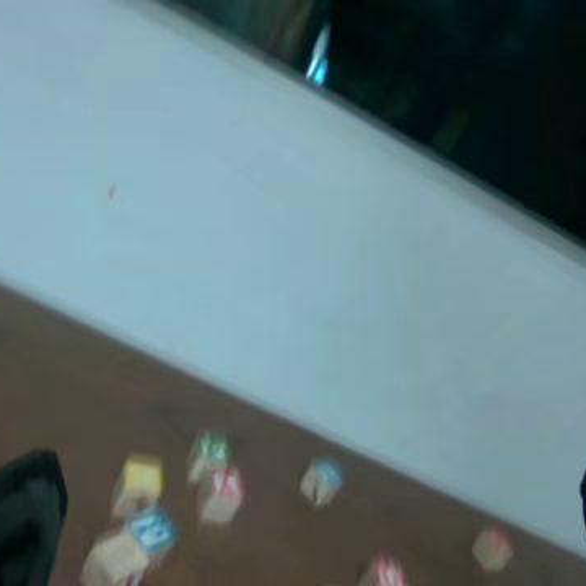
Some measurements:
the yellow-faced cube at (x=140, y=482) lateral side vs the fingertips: left
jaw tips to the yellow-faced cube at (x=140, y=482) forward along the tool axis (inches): 10
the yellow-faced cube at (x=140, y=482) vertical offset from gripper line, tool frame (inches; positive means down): 10
